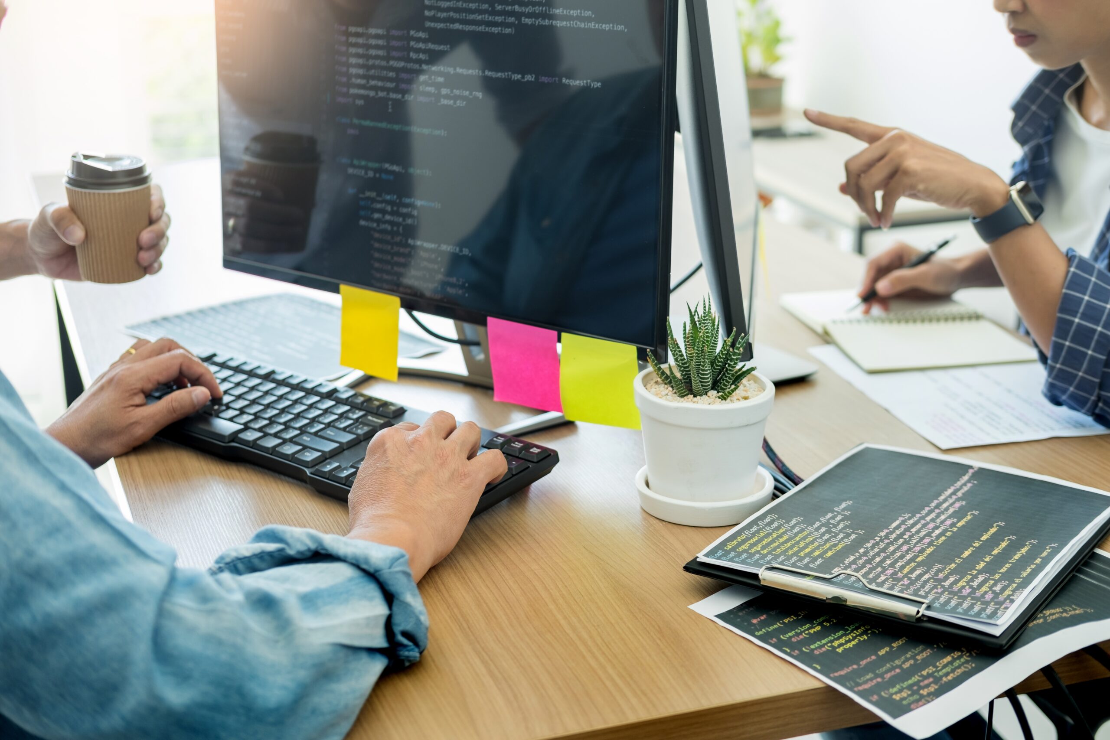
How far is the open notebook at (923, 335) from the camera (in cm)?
166.0
